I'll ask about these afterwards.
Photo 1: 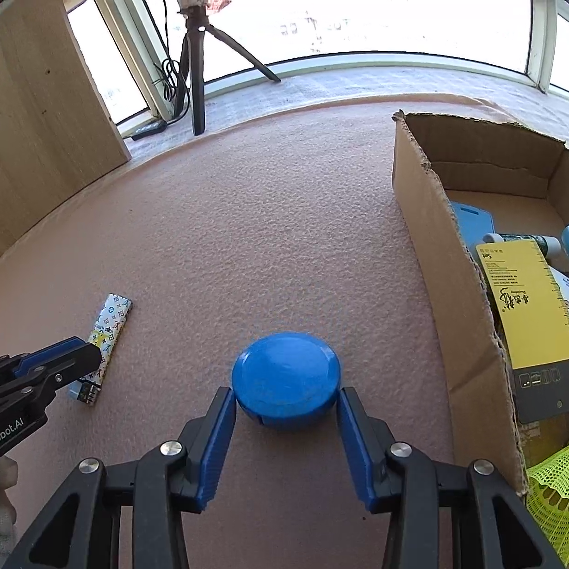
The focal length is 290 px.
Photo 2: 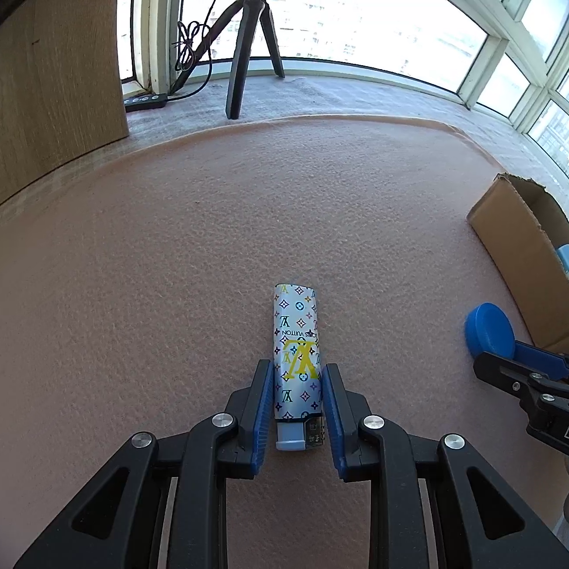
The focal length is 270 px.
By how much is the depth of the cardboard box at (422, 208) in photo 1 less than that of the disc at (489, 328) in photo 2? 1.1 inches
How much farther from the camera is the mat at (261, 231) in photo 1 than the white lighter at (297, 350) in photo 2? 2.9 inches
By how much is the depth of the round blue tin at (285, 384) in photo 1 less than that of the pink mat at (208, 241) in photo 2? 1.6 inches
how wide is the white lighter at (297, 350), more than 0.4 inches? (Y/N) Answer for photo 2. Y
